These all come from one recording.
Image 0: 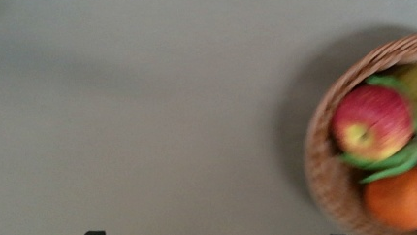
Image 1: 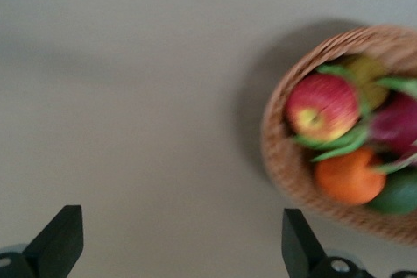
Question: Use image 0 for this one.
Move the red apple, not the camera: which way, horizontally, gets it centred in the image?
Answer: left

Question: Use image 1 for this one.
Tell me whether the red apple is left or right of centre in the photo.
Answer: right

